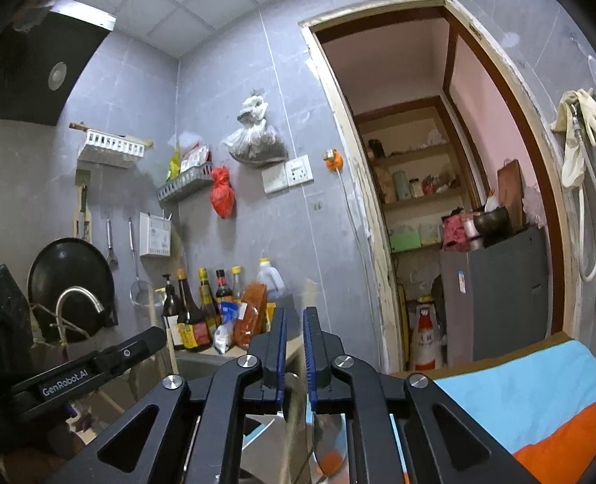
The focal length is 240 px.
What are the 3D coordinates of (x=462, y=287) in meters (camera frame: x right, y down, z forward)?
(0.764, 0.203, 0.924)

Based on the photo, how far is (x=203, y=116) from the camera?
3.055ft

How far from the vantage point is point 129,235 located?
728 millimetres

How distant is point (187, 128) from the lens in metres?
0.973

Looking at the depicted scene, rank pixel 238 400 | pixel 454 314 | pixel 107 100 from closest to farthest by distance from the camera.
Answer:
pixel 238 400
pixel 107 100
pixel 454 314

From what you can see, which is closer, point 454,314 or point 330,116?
point 330,116

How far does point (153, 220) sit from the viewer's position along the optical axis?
0.770 metres

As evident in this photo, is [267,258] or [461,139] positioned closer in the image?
[267,258]

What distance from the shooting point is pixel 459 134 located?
4.936 ft

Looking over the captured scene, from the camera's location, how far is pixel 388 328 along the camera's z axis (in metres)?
0.652

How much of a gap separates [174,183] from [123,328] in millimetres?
568

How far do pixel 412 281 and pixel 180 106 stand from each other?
76.21 inches

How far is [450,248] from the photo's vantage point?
1.307 metres

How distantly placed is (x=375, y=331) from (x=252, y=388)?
0.672 meters

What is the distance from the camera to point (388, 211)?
1.914m

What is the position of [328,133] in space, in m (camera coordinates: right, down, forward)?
(0.098, -0.345, 0.716)

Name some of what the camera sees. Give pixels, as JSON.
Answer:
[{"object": "single steel cup", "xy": [324, 440]}]

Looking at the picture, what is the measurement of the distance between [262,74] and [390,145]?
143.6 centimetres
